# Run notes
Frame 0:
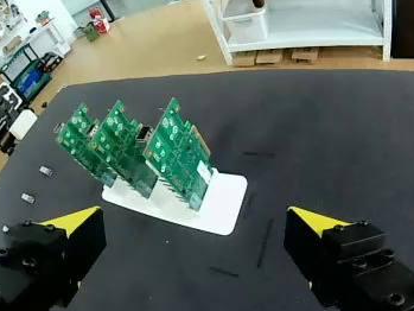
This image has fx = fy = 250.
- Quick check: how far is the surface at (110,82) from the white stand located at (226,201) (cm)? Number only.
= 50
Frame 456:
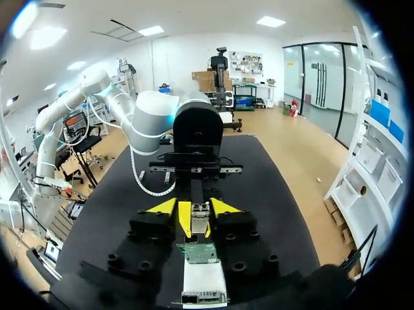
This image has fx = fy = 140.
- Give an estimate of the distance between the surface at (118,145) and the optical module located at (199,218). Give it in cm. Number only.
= 287
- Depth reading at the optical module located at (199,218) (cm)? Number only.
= 10
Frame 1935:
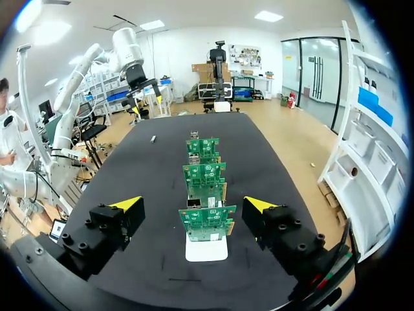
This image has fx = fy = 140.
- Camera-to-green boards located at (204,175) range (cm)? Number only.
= 21
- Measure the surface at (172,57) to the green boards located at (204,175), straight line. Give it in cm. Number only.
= 404
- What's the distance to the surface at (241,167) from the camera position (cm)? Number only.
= 40
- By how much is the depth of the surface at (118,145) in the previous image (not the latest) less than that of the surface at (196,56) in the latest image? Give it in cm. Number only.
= 71
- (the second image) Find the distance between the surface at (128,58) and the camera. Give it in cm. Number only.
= 297
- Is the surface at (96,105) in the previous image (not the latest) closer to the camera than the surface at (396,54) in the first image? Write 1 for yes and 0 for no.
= 0
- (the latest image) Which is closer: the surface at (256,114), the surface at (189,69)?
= surface at (256,114)
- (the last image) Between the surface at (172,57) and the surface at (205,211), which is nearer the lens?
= surface at (205,211)
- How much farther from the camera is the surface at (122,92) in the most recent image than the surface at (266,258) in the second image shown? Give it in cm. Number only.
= 358
